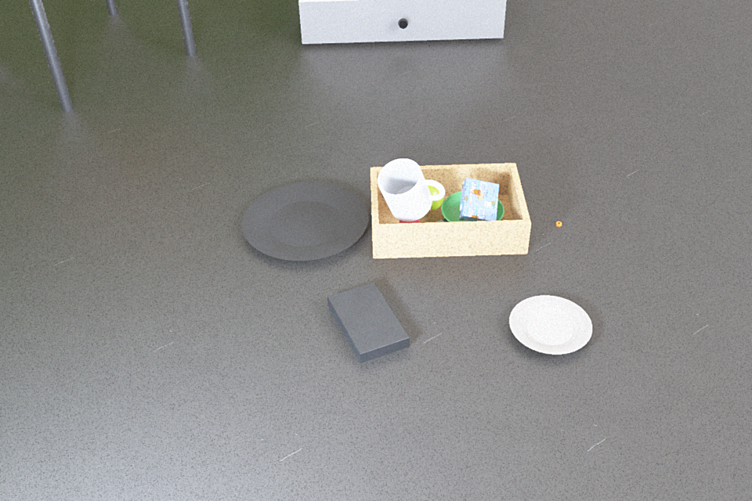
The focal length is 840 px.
The breadth of the box at pixel x=479, y=200 is about 0.07 m.
A straight line from the mug at pixel x=402, y=182 to the box at pixel x=479, y=200 would be 0.16 m long.
A grasp on the mug at pixel x=402, y=182 requires a jaw opening of about 0.12 m.
